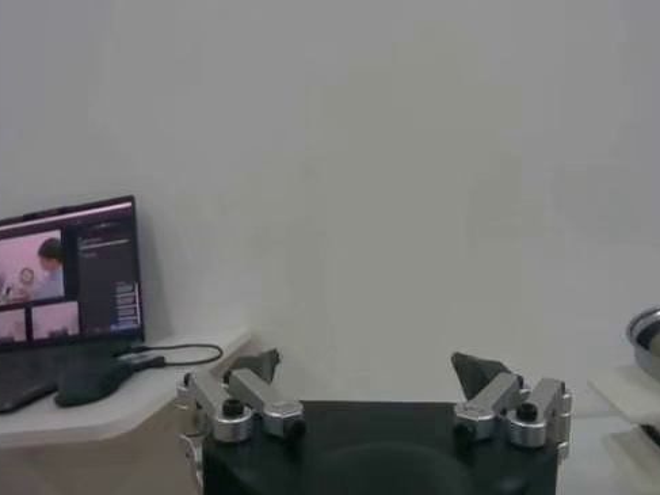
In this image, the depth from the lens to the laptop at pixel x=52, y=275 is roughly 80.6 cm.
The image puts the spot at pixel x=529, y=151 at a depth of 66.5 cm.
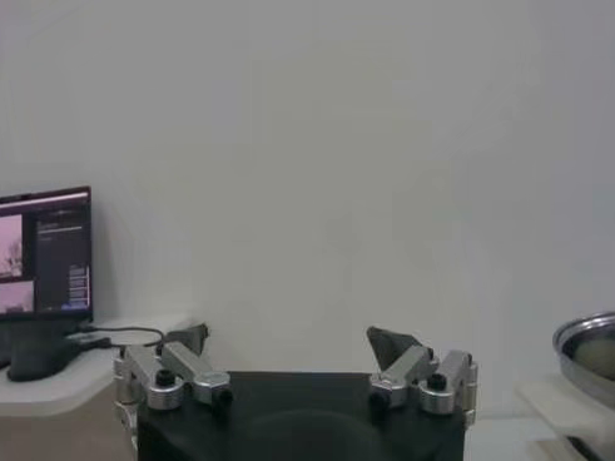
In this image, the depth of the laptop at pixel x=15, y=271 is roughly 73.8 cm.
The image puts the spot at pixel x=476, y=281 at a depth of 68.8 cm.
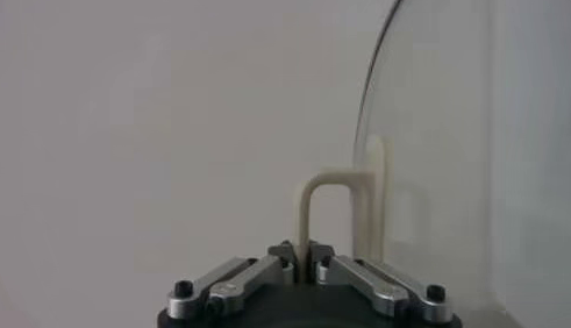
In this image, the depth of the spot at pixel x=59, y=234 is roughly 62.1 cm.
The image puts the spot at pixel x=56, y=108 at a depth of 60.0 cm.
